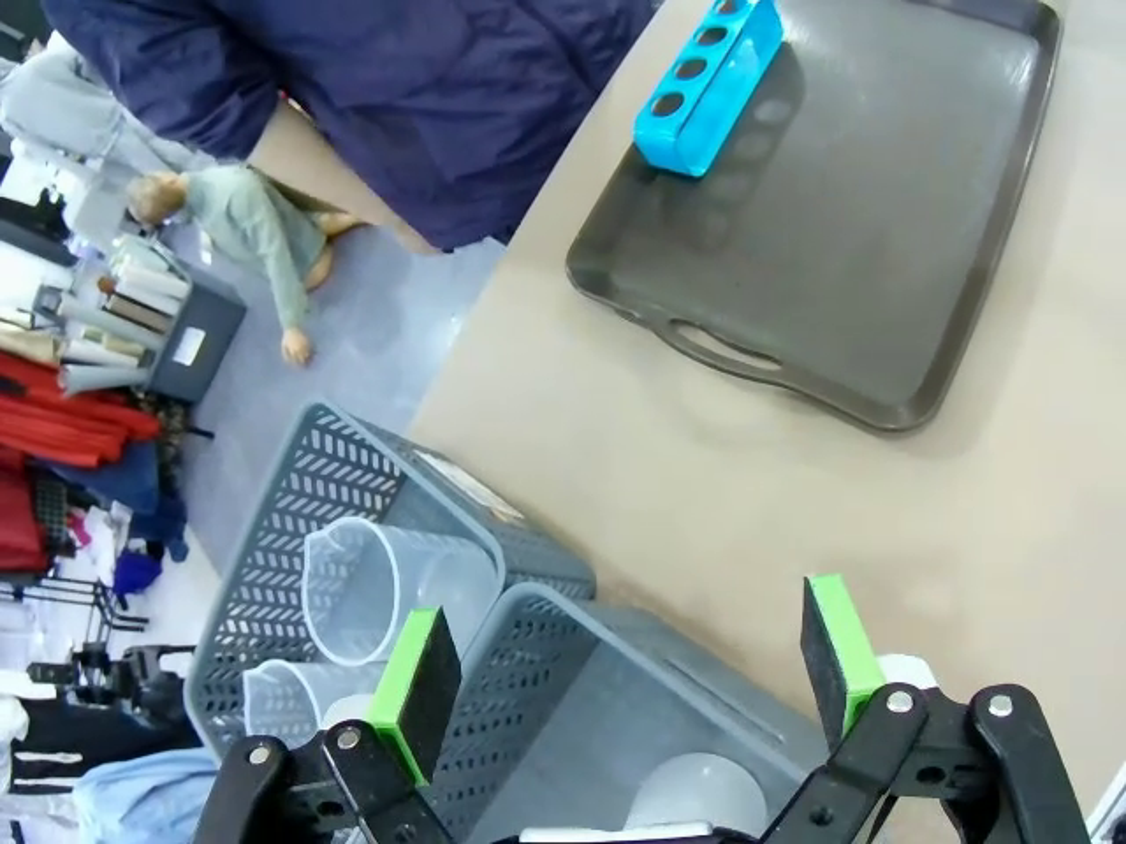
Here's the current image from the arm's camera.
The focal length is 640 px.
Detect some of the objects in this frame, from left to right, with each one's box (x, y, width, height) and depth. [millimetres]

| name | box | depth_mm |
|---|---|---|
| red cloth | [0, 352, 160, 116] | 1810 |
| light blue cloth | [72, 749, 144, 95] | 1264 |
| dark gray storage bin | [144, 266, 102, 137] | 2424 |
| gray plastic basket | [185, 404, 410, 354] | 470 |
| light blue cloth | [186, 165, 141, 164] | 1916 |
| gray plastic basket | [428, 584, 399, 258] | 413 |
| dark gray tray | [567, 0, 494, 431] | 393 |
| white plastic bowl | [625, 753, 144, 84] | 322 |
| blue test tube rack | [633, 0, 150, 178] | 416 |

